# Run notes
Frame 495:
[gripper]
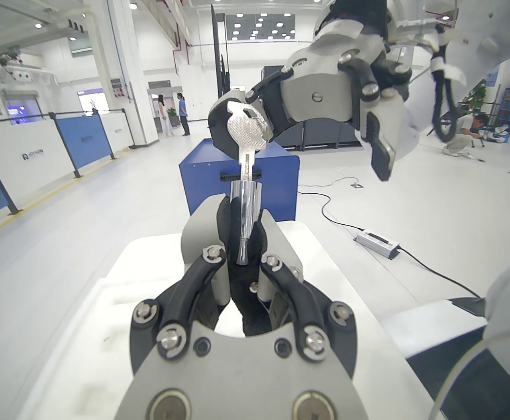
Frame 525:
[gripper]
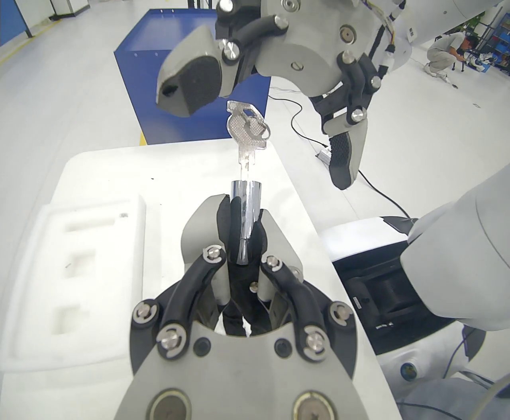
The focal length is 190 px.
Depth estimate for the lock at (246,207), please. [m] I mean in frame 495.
~0.12 metres
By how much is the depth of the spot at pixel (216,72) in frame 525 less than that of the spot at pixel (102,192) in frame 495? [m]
2.67 metres
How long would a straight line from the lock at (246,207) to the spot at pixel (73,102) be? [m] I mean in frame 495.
~7.33 metres
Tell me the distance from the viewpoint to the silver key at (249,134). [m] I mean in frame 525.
~0.13 metres
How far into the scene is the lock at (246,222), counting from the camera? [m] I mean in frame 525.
~0.11 metres
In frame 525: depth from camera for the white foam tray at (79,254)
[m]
~0.33 metres
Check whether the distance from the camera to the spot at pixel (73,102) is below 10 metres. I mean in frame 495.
Yep
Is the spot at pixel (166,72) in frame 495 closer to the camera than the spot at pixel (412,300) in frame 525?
Nope
